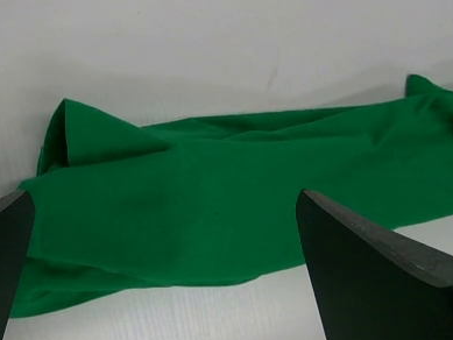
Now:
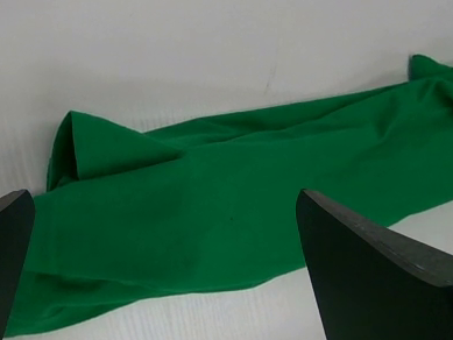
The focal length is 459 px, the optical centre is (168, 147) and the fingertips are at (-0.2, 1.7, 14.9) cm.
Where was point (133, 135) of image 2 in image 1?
[125, 126]
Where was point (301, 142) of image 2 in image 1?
[295, 144]
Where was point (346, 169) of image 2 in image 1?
[340, 174]
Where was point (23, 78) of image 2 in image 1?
[22, 70]
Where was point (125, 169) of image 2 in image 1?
[116, 158]
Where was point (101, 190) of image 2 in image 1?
[93, 176]
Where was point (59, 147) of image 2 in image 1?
[52, 134]
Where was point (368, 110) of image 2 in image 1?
[364, 119]
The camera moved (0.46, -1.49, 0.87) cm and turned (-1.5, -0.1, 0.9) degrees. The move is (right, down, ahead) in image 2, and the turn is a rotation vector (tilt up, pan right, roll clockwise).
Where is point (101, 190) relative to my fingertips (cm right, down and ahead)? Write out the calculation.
Match in image 1: (93, 176)
Lens distortion: small
Corrected for the turn = (93, 176) rotated by (1.5, 0.1, -0.9) degrees = (94, 165)
Shift in y = 165 - 190 = -25 px
Pixels from centre = 165 - 147 = 18 px
Depth = (focal length · move down - pixels from centre · move ahead) / shift = (459 · (-1.49) - 18 · 0.87) / (-25) = (-683.91 - 15.66) / (-25) = -699.57 / (-25) = 28.0 cm
Right of the camera = (x - centre x) · depth / focal length = (101 - 168) · 28.0 / 459 = -4.1 cm
Down from the camera = (y - centre y) · depth / focal length = (190 - 147) · 28.0 / 459 = 2.6 cm
Offset = (right, down, depth) - fingertips = (-4.1, 2.6, 28.0) - (-0.2, 1.7, 14.9) = (-3.9, 0.9, 13.1) cm
Between the fingers? no
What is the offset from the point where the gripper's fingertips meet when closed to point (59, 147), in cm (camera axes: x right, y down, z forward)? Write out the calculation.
Match in image 1: (52, 134)
Lens distortion: small
Corrected for the turn = (52, 134) rotated by (1.5, 0.1, -0.9) degrees = (52, 124)
Shift in y = 124 - 147 = -23 px
Pixels from centre = 124 - 147 = -23 px
Depth = (focal length · move down - pixels from centre · move ahead) / shift = (459 · (-1.49) - (-23) · 0.87) / (-23) = (-683.91 - (-20.01)) / (-23) = -663.9 / (-23) = 28.9 cm
Right of the camera = (x - centre x) · depth / focal length = (59 - 168) · 28.9 / 459 = -6.9 cm
Down from the camera = (y - centre y) · depth / focal length = (147 - 147) · 28.9 / 459 = 0.0 cm
Offset = (right, down, depth) - fingertips = (-6.9, 0.0, 28.9) - (-0.2, 1.7, 14.9) = (-6.7, -1.7, 14.0) cm
Between the fingers? no
